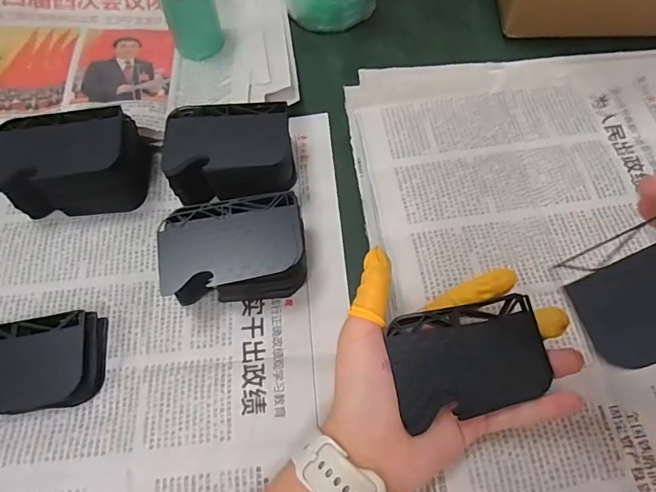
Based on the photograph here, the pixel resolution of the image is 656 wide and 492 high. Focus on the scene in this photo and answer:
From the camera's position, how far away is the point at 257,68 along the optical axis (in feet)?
1.229

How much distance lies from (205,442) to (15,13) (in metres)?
0.387

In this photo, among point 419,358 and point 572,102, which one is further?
point 572,102

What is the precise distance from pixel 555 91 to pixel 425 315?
0.799 feet

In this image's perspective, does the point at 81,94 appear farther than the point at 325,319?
Yes

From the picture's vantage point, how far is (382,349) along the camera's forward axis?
0.245 metres

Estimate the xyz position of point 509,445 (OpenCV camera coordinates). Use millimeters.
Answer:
(108, 118, 270)

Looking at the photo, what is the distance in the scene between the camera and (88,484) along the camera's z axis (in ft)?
0.898

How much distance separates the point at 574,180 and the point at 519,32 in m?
0.148

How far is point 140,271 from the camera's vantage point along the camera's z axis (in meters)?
0.328

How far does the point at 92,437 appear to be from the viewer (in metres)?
0.284

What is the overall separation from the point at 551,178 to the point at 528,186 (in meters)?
0.020

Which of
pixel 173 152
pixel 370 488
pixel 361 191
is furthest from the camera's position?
pixel 361 191

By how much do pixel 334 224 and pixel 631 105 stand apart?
271 mm

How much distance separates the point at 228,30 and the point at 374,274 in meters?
0.285

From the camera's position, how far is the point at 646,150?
344mm

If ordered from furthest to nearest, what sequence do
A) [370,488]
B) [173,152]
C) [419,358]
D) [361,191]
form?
1. [361,191]
2. [173,152]
3. [419,358]
4. [370,488]

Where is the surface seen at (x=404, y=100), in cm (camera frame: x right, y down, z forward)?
(6.4, -12.2, 37.5)

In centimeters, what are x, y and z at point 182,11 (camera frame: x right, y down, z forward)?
(-11.6, -18.9, 36.2)

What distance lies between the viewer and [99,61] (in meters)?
0.381

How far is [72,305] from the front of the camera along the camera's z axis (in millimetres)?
321

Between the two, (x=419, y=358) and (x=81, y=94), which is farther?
(x=81, y=94)

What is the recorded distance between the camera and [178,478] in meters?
0.273
